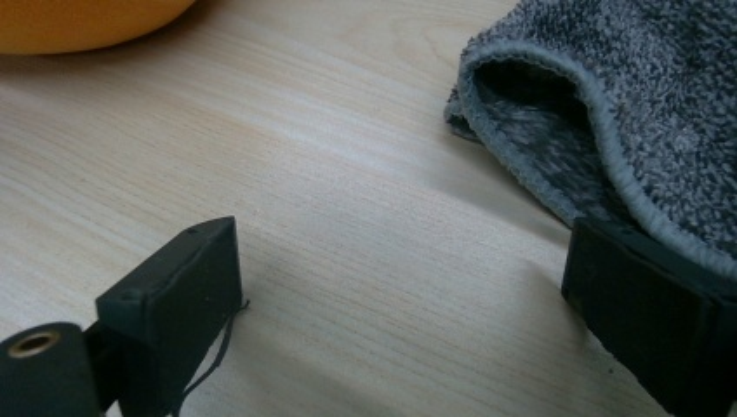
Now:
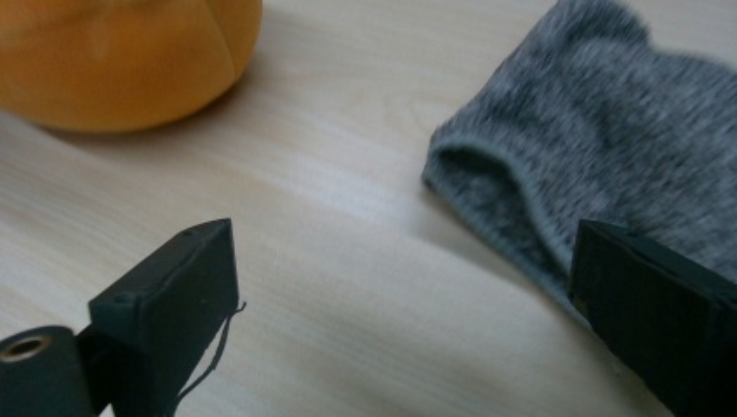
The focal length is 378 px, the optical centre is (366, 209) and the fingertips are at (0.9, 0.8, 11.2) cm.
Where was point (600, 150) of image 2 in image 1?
[681, 75]
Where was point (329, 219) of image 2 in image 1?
[325, 168]
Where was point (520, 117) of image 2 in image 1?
[577, 30]
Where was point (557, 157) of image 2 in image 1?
[626, 82]
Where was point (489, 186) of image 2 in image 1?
[536, 121]
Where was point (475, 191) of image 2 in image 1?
[518, 128]
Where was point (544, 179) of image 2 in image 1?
[621, 105]
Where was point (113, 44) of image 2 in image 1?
out of view
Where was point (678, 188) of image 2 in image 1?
out of view
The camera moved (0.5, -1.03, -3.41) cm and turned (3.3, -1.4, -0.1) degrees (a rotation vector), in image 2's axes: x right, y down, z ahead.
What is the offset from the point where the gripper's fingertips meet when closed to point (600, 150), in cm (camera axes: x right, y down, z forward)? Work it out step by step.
In image 1: (681, 75)
Lens distortion: small
Corrected for the turn = (681, 75) rotated by (-3.3, 1.4, 0.1) degrees = (691, 97)
Shift in x = 691 - 600 = 91 px
Pixels from centre = 691 - 366 = 325 px
Depth = (focal length * move right - pixels from centre * move ahead) / shift = (378 * 0.5 - 325 * (-3.41)) / 91 = (189 - (-1108.25)) / 91 = 1297.25 / 91 = 14.3 cm
Right of the camera = (x - centre x) * depth / focal length = (600 - 366) * 14.3 / 378 = 8.9 cm
Down from the camera = (y - centre y) * depth / focal length = (150 - 209) * 14.3 / 378 = -2.2 cm
Offset = (right, down, depth) - fingertips = (8.9, -2.2, 14.3) - (0.9, 0.8, 11.2) = (8.0, -3.0, 3.1) cm
If I closed now, would that point be between the fingertips? no
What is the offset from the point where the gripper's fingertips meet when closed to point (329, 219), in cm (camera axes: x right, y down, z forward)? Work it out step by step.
In image 1: (325, 168)
Lens distortion: small
Corrected for the turn = (325, 168) rotated by (-3.3, 1.4, 0.1) degrees = (335, 190)
Shift in y = 190 - 219 = -29 px
Pixels from centre = 190 - 209 = -19 px
Depth = (focal length * move down - pixels from centre * move ahead) / shift = (378 * (-1.03) - (-19) * (-3.41)) / (-29) = (-389.34 - 64.79) / (-29) = -454.13 / (-29) = 15.7 cm
Right of the camera = (x - centre x) * depth / focal length = (329 - 366) * 15.7 / 378 = -1.5 cm
Down from the camera = (y - centre y) * depth / focal length = (219 - 209) * 15.7 / 378 = 0.4 cm
Offset = (right, down, depth) - fingertips = (-1.5, 0.4, 15.7) - (0.9, 0.8, 11.2) = (-2.4, -0.4, 4.5) cm
If I closed now, would that point be between the fingertips? no
